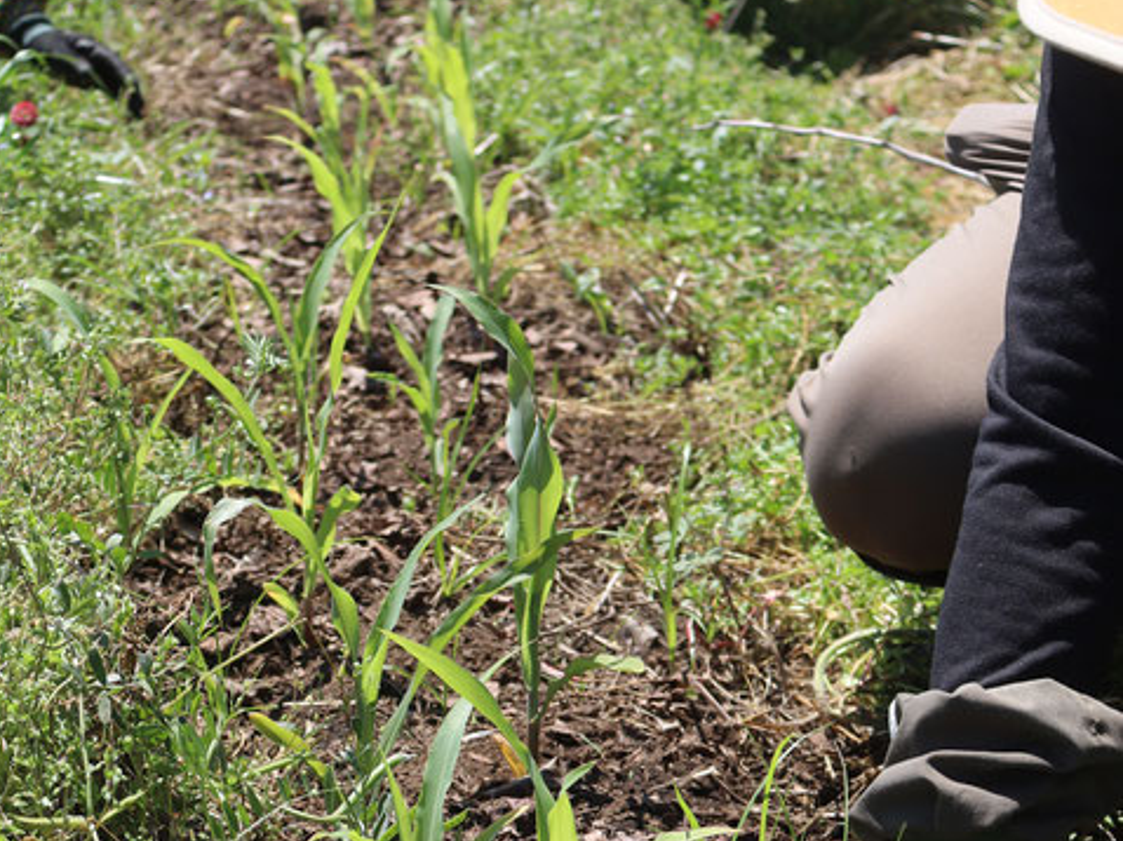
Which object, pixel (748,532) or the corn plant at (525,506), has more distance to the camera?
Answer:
pixel (748,532)
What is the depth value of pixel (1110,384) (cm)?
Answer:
153.3 centimeters
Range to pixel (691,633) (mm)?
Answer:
1853 millimeters
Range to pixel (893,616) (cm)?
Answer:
187.1 centimeters
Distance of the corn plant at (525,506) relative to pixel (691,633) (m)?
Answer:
0.238 meters
